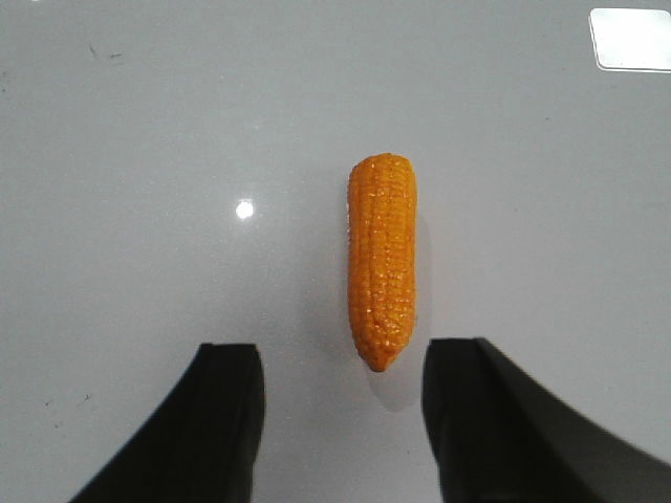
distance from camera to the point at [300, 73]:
42.0 cm
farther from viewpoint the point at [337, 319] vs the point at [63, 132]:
the point at [63, 132]
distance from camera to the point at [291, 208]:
36.3 cm
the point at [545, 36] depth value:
42.8 cm
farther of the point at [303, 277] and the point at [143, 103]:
the point at [143, 103]
